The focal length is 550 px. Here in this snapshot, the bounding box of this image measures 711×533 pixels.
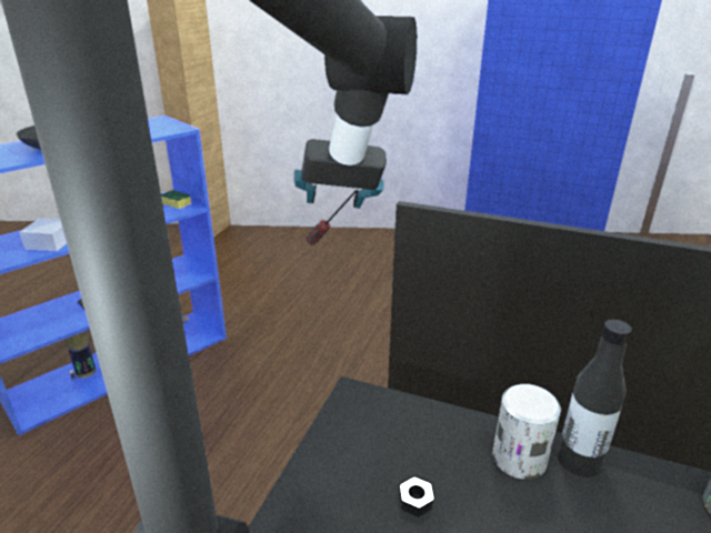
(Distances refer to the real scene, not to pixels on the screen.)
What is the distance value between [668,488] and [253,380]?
1.474 metres

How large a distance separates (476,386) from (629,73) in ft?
4.160

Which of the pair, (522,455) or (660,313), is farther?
(660,313)

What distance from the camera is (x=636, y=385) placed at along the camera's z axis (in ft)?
3.635

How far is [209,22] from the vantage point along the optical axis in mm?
2632

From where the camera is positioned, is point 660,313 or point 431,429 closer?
point 431,429

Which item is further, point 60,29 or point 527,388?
point 527,388

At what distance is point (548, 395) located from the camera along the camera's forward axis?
0.739 meters

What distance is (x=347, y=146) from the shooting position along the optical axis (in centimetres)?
60.8

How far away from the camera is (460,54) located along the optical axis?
266.9cm

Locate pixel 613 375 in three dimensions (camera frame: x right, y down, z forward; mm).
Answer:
(321, 136, 685)

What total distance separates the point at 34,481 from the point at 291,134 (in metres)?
1.930

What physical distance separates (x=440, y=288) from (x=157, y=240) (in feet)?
2.996

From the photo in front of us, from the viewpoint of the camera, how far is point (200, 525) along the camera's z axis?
41.1cm

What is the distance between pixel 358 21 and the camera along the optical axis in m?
0.439

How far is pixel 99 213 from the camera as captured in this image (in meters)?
0.279

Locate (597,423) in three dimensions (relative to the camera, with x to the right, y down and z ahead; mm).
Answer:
(311, 202, 710)
